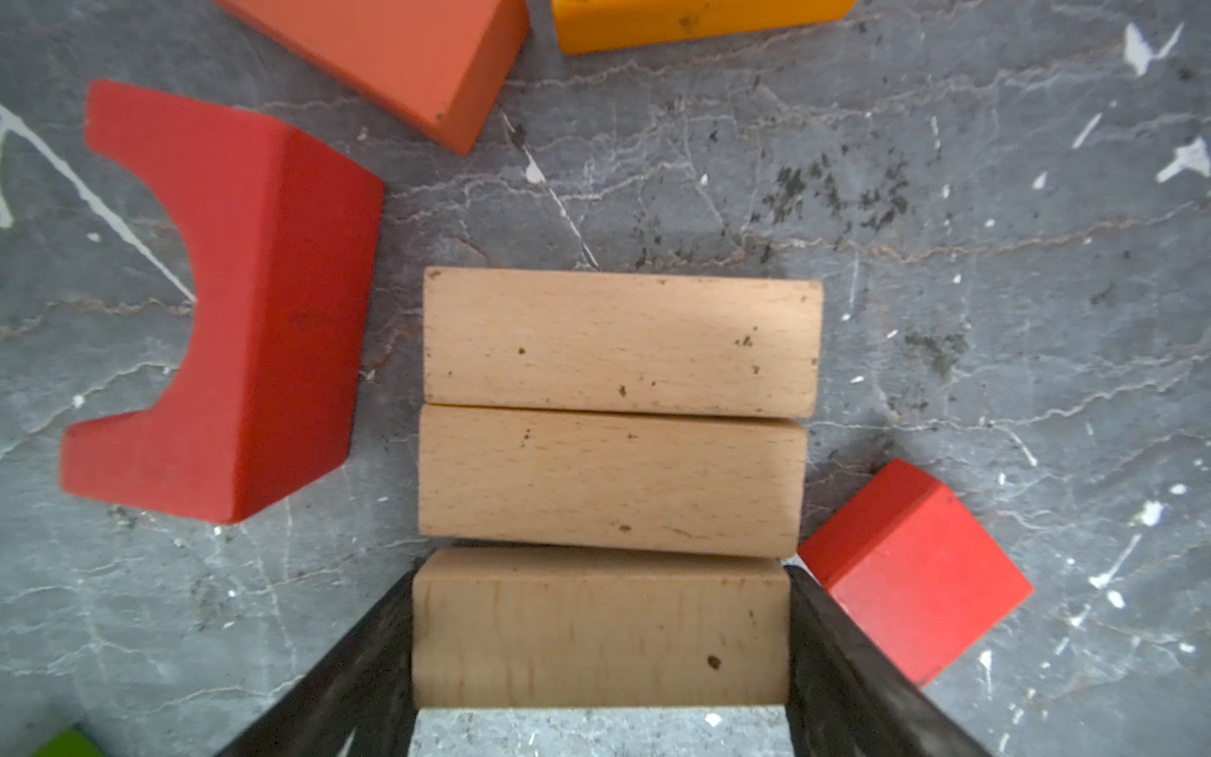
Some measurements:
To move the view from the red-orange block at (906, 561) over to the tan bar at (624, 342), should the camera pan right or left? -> Left
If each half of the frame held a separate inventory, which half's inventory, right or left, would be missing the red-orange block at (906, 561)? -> Left
